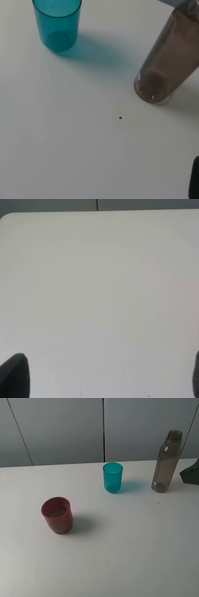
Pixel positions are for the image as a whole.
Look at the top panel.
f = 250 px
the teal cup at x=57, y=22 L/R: left
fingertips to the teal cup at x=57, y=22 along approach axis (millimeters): 290
